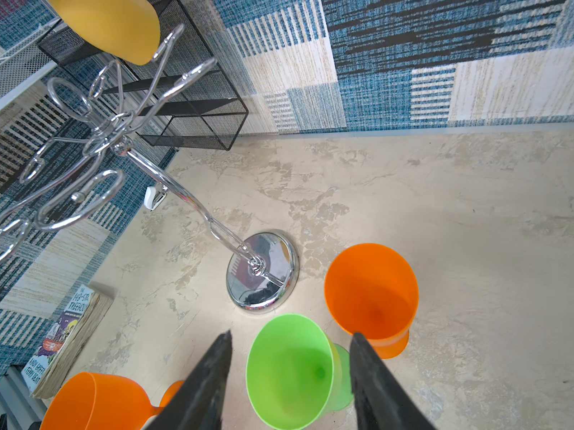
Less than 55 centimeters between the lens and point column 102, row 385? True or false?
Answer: True.
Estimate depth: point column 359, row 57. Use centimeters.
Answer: Around 46 centimeters.
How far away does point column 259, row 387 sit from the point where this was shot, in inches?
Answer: Around 9 inches.
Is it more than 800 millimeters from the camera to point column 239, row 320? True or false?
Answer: False.
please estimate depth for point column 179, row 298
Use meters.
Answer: Around 0.51 meters.
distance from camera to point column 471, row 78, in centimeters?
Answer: Around 42 centimeters.
